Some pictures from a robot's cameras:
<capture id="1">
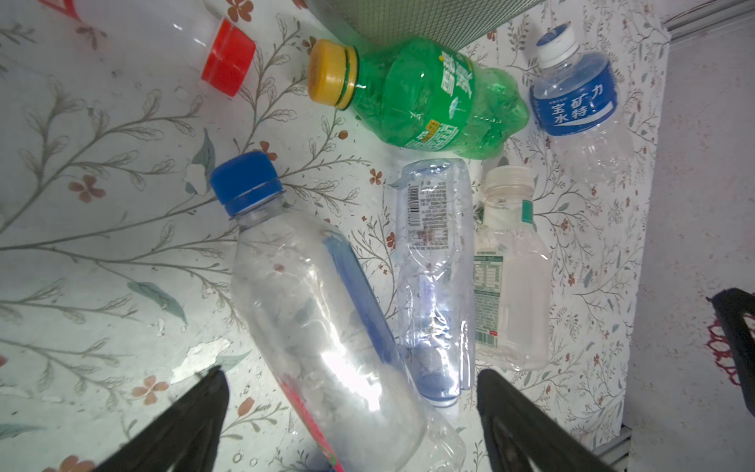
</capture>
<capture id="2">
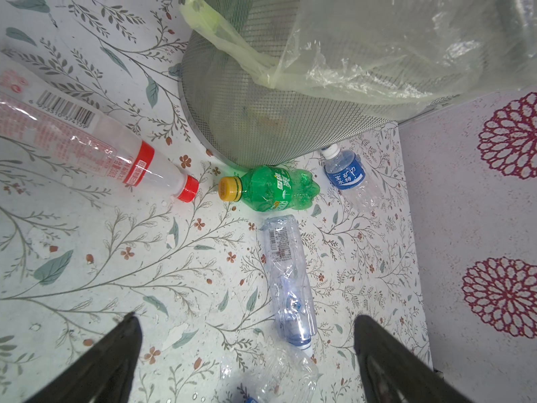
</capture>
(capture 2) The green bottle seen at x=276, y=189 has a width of 0.057 meters.
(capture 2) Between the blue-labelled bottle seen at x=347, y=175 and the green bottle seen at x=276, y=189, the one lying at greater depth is the blue-labelled bottle.
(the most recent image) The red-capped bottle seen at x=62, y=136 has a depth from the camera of 0.178 meters.
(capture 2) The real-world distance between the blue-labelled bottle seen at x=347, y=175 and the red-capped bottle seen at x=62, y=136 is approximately 0.419 meters.
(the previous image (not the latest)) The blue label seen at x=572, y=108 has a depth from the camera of 0.257 meters.
